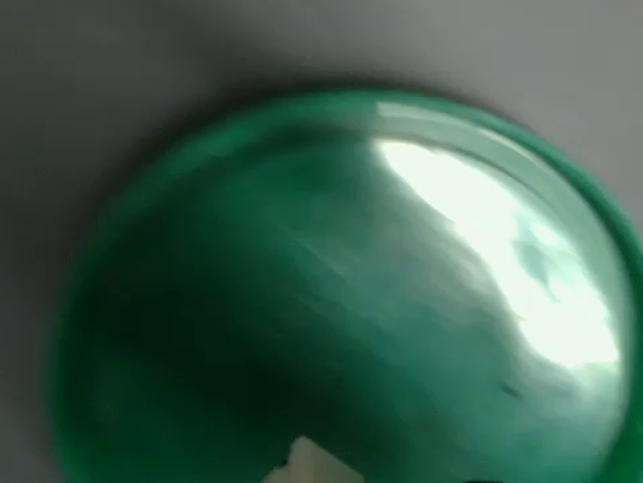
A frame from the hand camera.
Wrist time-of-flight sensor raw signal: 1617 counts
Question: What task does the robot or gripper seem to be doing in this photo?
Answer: It seems to be moving close over a round green dish or lid, perhaps to handle it or something on it.

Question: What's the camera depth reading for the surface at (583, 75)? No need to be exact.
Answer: ~12 cm

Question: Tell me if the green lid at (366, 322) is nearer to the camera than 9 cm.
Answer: no

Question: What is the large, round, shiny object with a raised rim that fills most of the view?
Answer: A green plate-like dish or lid

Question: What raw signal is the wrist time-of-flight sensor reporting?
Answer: 1617 counts

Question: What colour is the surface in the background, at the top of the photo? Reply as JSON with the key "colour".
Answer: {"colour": "grey"}

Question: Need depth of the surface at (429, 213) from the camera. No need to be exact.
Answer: ~12 cm

